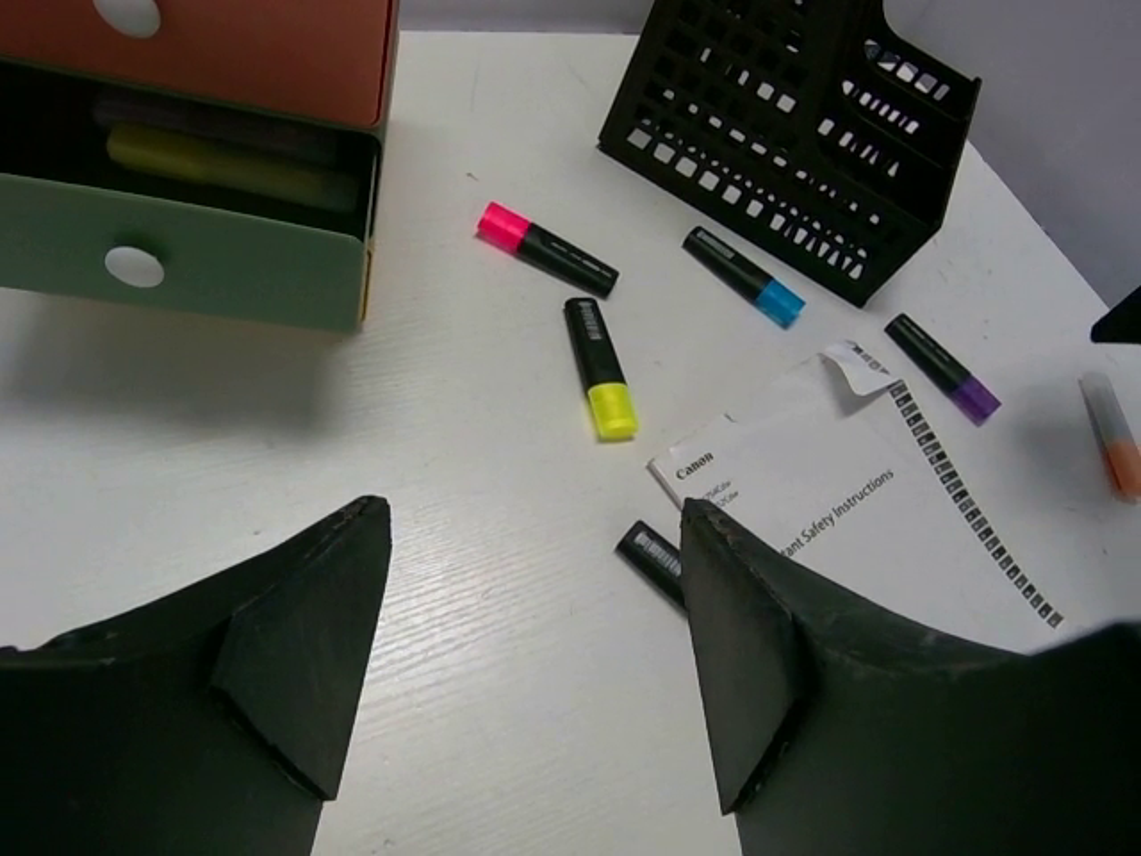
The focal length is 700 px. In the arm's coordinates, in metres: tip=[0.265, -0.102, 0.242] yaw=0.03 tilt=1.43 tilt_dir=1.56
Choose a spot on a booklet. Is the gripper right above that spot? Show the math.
Booklet: at (833, 464)
Spot straight below the gripper: (408, 703)
Offset right in the picture ≈ 0.259 m
Offset up in the picture ≈ 0.160 m
Picture right, in the arm's axes = (cos(yaw), sin(yaw)) = (cos(0.03), sin(0.03)) = (1.000, 0.030)
Picture up, in the arm's axes = (-sin(yaw), cos(yaw)) = (-0.030, 1.000)
Move = offset right × picture right + offset up × picture up = 0.259 × (1.000, 0.030) + 0.160 × (-0.030, 1.000) = (0.254, 0.168) m
New position = tip + move = (0.265, -0.102) + (0.254, 0.168) = (0.519, 0.066) m
Length of the move = √(0.254² + 0.168²) = 0.305 m
Lined up (within 0.02 m)? 0.305 ≥ 0.02, so no
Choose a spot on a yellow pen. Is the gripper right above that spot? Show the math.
Yellow pen: at (136, 147)
Spot straight below the gripper: (408, 703)
Offset right in the picture ≈ -0.169 m
Offset up in the picture ≈ 0.230 m
Picture right, in the arm's axes = (cos(yaw), sin(yaw)) = (cos(0.03), sin(0.03)) = (1.000, 0.030)
Picture up, in the arm's axes = (-sin(yaw), cos(yaw)) = (-0.030, 1.000)
Move = offset right × picture right + offset up × picture up = -0.169 × (1.000, 0.030) + 0.230 × (-0.030, 1.000) = (-0.176, 0.225) m
New position = tip + move = (0.265, -0.102) + (-0.176, 0.225) = (0.089, 0.123) m
Length of the move = √((-0.176)² + 0.225²) = 0.286 m
Lined up (within 0.02 m)? 0.286 ≥ 0.02, so no
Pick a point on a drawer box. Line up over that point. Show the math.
Drawer box: at (303, 57)
Spot straight below the gripper: (408, 703)
Offset right in the picture ≈ -0.086 m
Offset up in the picture ≈ 0.209 m
Picture right, in the arm's axes = (cos(yaw), sin(yaw)) = (cos(0.03), sin(0.03)) = (1.000, 0.030)
Picture up, in the arm's axes = (-sin(yaw), cos(yaw)) = (-0.030, 1.000)
Move = offset right × picture right + offset up × picture up = -0.086 × (1.000, 0.030) + 0.209 × (-0.030, 1.000) = (-0.092, 0.206) m
New position = tip + move = (0.265, -0.102) + (-0.092, 0.206) = (0.173, 0.104) m
Length of the move = √((-0.092)² + 0.206²) = 0.226 m
Lined up already (within 0.02 m)? 0.226 ≥ 0.02, so no
